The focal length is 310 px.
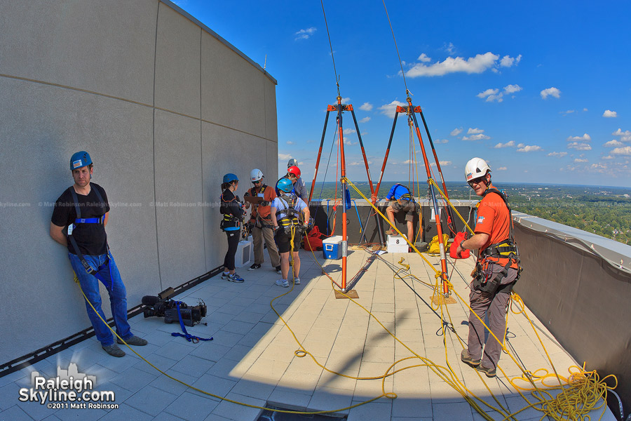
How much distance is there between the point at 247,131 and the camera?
6973mm

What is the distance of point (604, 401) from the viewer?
8.02 ft

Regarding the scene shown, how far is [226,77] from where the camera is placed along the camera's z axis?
606 centimetres

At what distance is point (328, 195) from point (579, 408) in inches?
296

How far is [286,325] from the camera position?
390 centimetres

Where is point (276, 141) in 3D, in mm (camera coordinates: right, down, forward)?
(-1097, -1948, 8727)

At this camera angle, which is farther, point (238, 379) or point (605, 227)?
point (605, 227)

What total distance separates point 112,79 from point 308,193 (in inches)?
179

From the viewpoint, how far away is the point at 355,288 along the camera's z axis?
5230 mm

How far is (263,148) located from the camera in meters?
7.86

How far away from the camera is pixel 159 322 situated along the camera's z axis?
402 centimetres

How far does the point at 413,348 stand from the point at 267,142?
6194mm

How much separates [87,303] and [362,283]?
12.9 feet

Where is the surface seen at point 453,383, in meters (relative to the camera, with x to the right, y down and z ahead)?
(1.23, 1.54, 2.77)

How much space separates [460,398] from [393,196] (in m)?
5.60

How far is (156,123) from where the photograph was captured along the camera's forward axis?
4367 millimetres

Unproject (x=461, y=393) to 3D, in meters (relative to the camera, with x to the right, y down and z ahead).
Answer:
(1.24, 1.55, 2.63)

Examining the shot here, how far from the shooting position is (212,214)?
18.8 ft

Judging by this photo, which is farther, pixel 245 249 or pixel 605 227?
pixel 245 249

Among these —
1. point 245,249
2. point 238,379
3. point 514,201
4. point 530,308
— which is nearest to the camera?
point 238,379

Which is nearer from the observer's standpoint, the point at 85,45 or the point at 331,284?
the point at 85,45

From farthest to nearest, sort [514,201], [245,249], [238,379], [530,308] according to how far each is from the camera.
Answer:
[245,249], [514,201], [530,308], [238,379]

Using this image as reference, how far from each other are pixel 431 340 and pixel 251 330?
2125 mm
